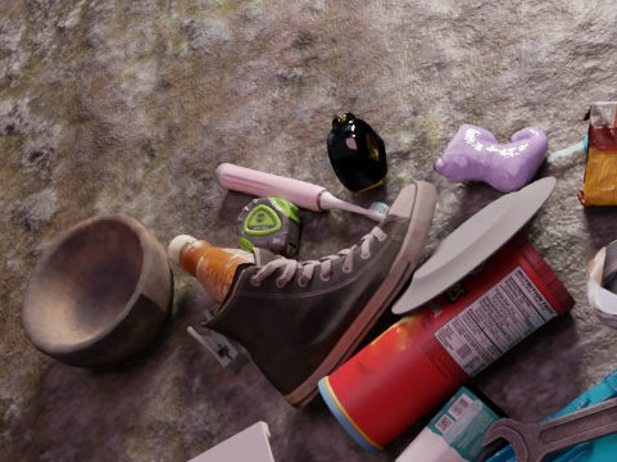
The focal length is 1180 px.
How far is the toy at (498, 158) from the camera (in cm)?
109.6
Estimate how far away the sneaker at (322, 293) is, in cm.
105.2
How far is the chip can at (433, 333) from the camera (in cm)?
99.4
